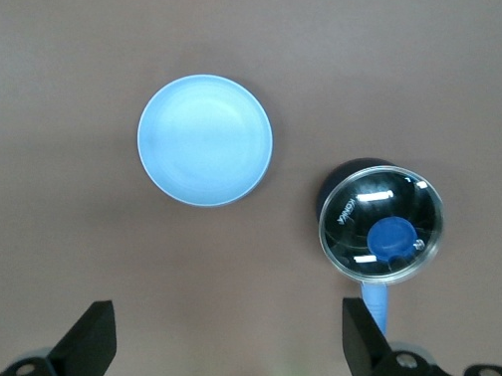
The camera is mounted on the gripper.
how far to the blue plate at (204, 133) from the fingertips
[mm]
roughly 448mm
